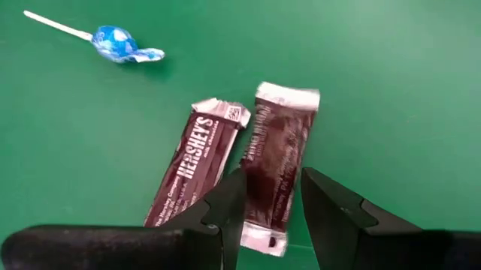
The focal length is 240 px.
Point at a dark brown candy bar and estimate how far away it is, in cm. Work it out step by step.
Pixel: (286, 105)
Edges: (253, 248), (289, 88)
Span in the image = √((289 − 253)² + (248 − 88)²) = 164 px
Actual span ≈ 7.5 cm
Depth = focal length × actual span / span in the image = 240 × 7.5 / 164 = 11.0 cm
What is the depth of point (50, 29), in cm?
15.7
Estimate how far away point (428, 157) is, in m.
0.116
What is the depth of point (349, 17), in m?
0.137
